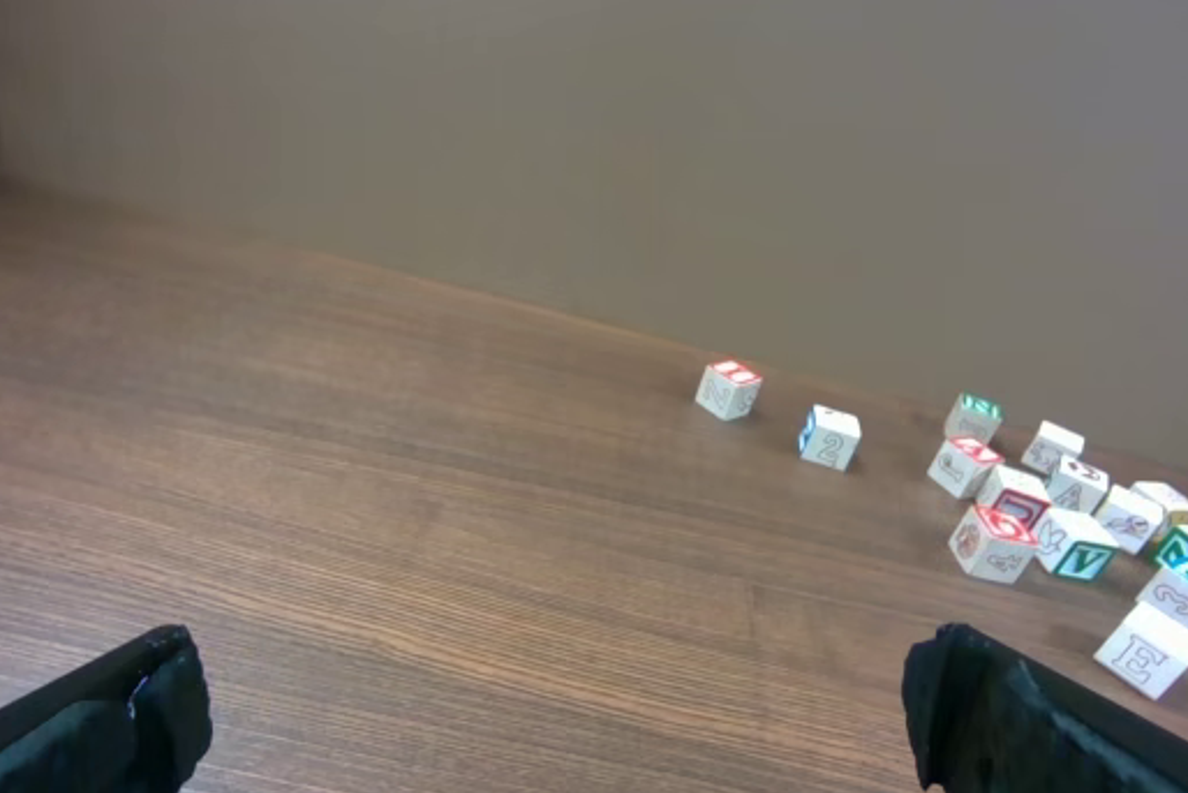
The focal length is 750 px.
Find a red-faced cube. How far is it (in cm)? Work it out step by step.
Pixel: (995, 546)
Opposite edges: (973, 574), (1012, 516)
Size in pixels = √((1012 − 973)² + (574 − 516)²) = 70 px
Actual size ≈ 4.1 cm
Depth = focal length × actual size / size in pixels = 750 × 4.1 / 70 = 43.9 cm
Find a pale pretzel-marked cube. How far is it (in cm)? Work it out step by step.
Pixel: (1149, 650)
Opposite edges: (1127, 681), (1173, 620)
Size in pixels = √((1173 − 1127)² + (681 − 620)²) = 76 px
Actual size ≈ 3.8 cm
Depth = focal length × actual size / size in pixels = 750 × 3.8 / 76 = 37.5 cm
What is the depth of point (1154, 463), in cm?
62.8
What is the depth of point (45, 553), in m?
0.30
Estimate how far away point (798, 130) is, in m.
0.54
